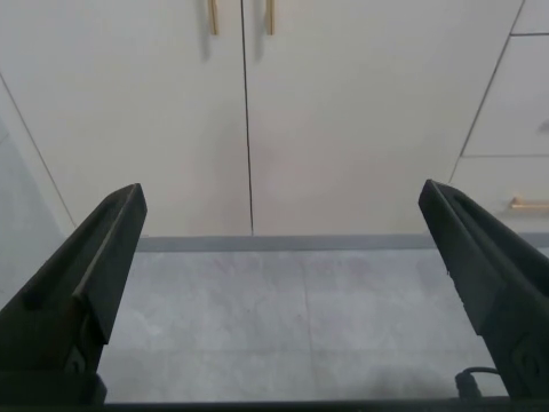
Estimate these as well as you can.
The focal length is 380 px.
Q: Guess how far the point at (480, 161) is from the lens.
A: 75.7 cm or so.
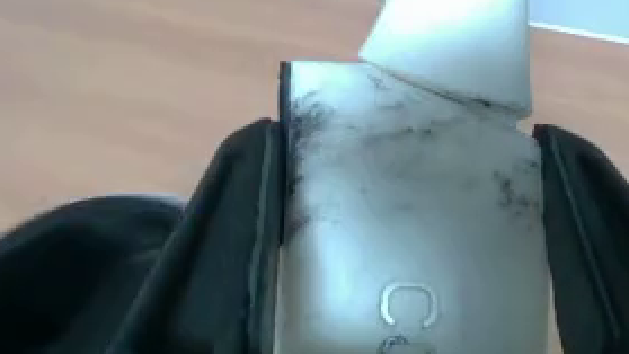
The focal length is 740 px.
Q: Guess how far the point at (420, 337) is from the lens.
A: 12.7 cm or so.
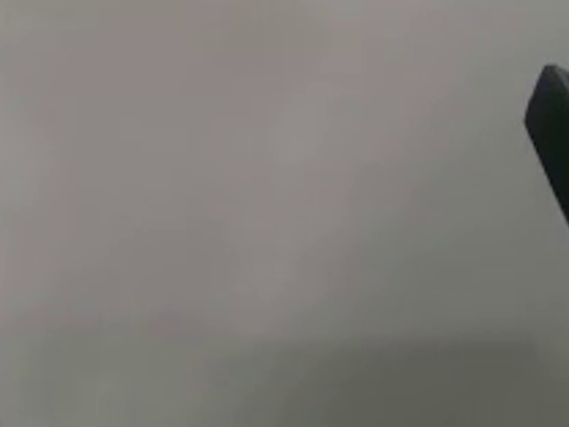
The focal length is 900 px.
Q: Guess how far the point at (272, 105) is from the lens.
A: 34.7 cm or so.
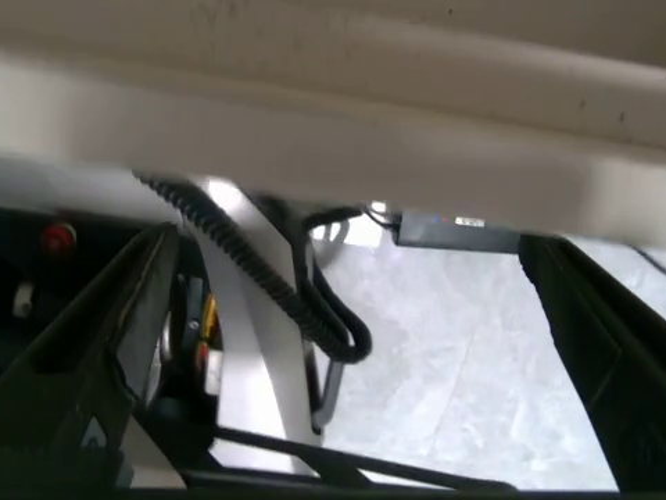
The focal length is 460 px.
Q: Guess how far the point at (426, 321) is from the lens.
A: 82.4 cm or so.
